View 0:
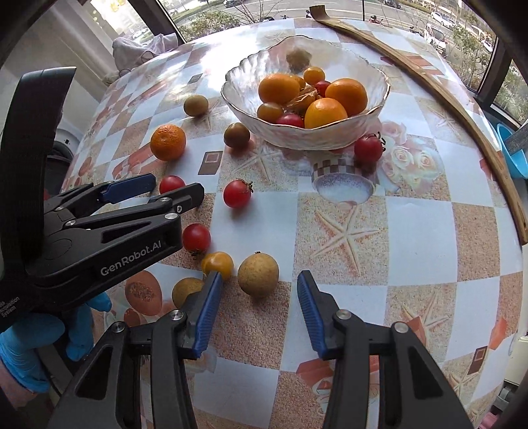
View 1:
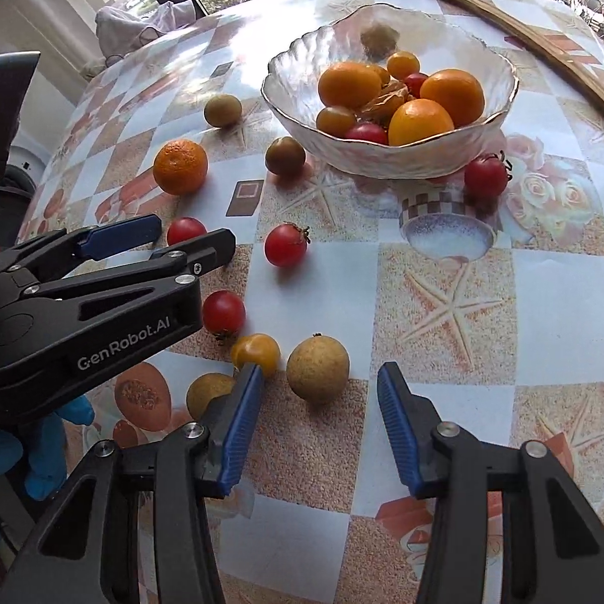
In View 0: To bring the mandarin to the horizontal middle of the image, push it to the right.
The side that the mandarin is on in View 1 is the left.
